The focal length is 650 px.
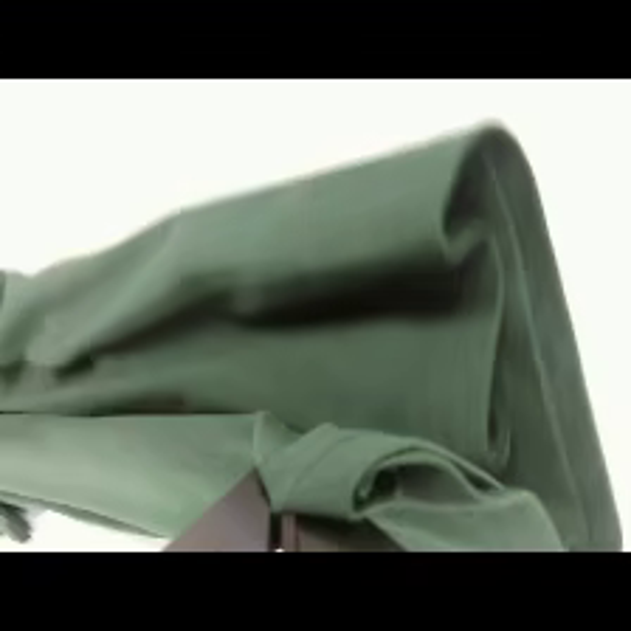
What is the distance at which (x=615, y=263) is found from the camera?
19.6 centimetres

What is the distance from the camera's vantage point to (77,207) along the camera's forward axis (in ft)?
1.191

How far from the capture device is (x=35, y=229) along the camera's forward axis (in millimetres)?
391

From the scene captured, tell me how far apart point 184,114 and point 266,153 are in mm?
51

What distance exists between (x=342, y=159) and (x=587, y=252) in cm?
9.5

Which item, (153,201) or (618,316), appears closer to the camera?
(618,316)

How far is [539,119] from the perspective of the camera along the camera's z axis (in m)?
0.199

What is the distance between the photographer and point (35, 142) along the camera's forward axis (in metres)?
0.371

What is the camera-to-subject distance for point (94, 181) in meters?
0.348

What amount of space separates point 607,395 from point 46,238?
313mm

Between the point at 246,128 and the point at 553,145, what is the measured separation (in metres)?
0.126

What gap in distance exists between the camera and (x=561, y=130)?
0.197m

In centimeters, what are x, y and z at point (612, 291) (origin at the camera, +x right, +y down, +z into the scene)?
(10.4, -1.8, 19.8)

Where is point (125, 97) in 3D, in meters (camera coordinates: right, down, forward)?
(-0.073, -0.124, 0.316)

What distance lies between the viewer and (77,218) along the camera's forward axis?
365 mm

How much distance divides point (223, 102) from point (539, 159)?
0.137 meters

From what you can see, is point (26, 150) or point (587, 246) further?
point (26, 150)

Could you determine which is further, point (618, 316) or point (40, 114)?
point (40, 114)

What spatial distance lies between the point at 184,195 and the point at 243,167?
0.133 ft

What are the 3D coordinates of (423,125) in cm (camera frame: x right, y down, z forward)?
(5.2, -7.8, 22.4)

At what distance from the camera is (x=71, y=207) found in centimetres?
36.6
